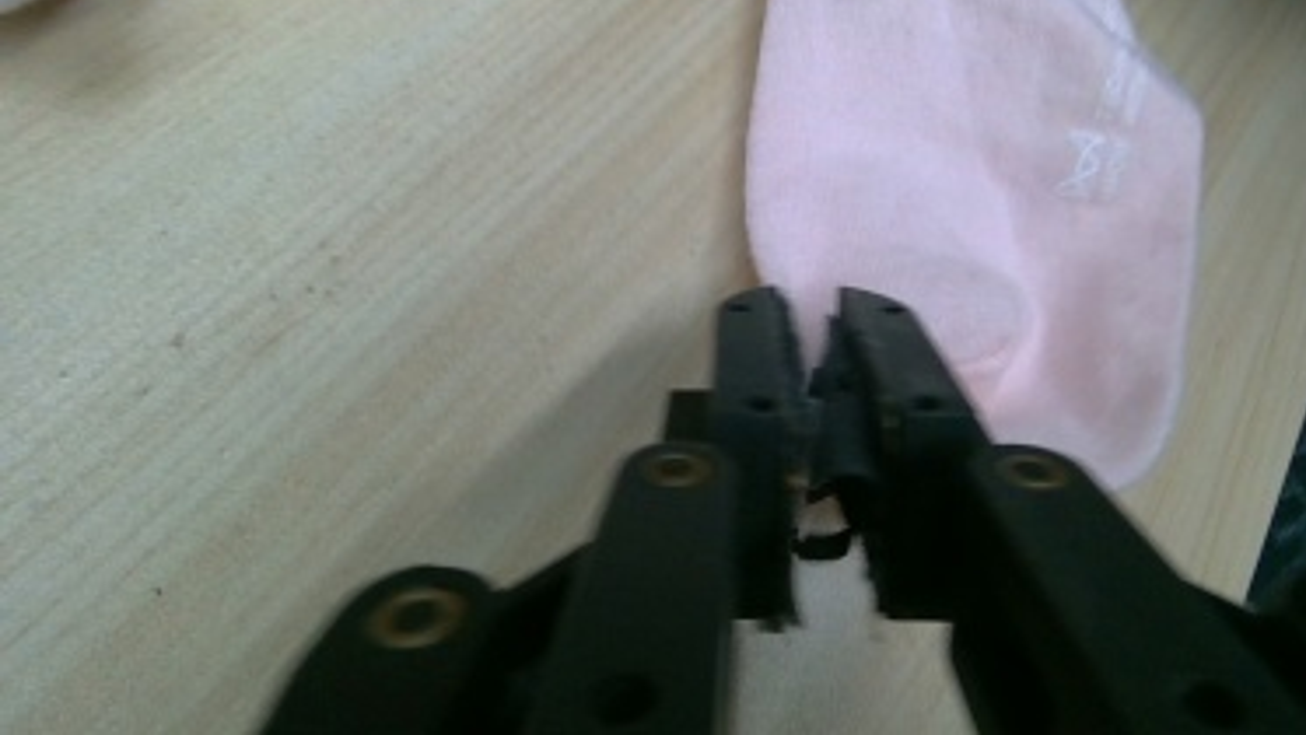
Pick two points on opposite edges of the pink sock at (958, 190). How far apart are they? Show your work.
Physical span ≈ 6.9 cm
Opposite edges: (747, 190), (1199, 190)
Span in the image = 1199 − 747 = 452 px
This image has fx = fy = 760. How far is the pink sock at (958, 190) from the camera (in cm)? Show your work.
Distance = focal length × physical span / span in the image = 760 × 6.9 / 452 = 11.6 cm
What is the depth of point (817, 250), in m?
0.103
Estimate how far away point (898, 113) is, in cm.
11.7
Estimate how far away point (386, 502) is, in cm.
9.4
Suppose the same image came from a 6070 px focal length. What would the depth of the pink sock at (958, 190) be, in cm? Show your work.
Distance = focal length × physical span / span in the image = 6070 × 6.9 / 452 = 92.7 cm
